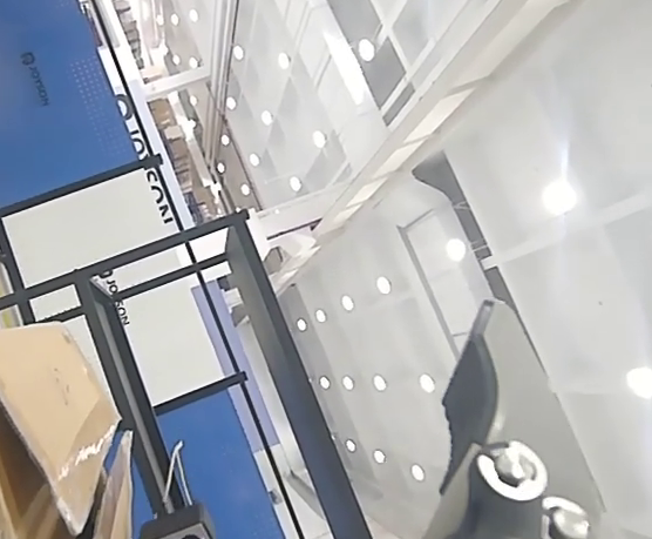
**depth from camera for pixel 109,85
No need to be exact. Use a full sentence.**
Pixel 109,85 appears at a camera distance of 3.2 metres.

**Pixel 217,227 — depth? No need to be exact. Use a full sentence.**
The camera sees pixel 217,227 at a depth of 1.1 metres.

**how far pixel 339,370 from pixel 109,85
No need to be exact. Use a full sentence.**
The distance of pixel 339,370 from pixel 109,85 is about 5.0 metres.

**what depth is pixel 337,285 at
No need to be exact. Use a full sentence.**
From where the picture was taken, pixel 337,285 is about 7.3 metres away.

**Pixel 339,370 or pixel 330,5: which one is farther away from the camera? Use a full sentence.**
Of the pair pixel 339,370 and pixel 330,5, the one farther out is pixel 339,370.

